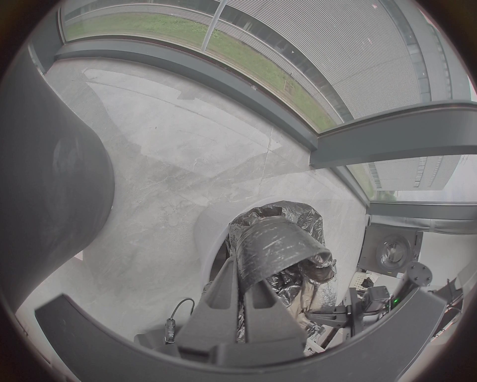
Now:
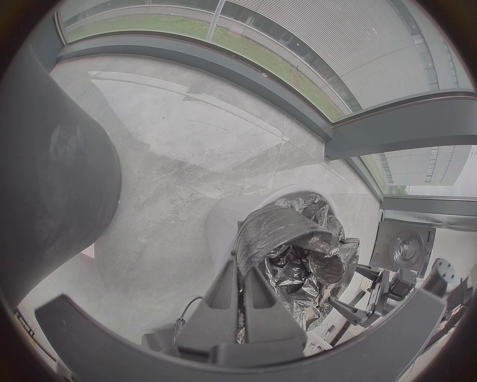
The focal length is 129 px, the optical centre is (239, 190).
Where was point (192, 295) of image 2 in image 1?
[181, 297]
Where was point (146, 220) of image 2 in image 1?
[138, 225]
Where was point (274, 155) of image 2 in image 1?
[260, 164]
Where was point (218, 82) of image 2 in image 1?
[209, 93]
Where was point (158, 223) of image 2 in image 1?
[149, 228]
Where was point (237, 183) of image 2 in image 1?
[224, 191]
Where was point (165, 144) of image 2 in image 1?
[157, 153]
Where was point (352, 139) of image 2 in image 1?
[336, 150]
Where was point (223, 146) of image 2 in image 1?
[211, 156]
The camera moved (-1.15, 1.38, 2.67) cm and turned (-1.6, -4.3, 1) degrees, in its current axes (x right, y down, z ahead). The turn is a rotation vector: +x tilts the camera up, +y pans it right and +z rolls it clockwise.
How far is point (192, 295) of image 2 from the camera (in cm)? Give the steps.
Match in image 1: (181, 297)
Lens distortion: too large to triangulate
Depth ~ 32.7 cm
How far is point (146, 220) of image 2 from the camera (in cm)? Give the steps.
Match in image 1: (138, 225)
Lens distortion: too large to triangulate
Depth ~ 28.5 cm
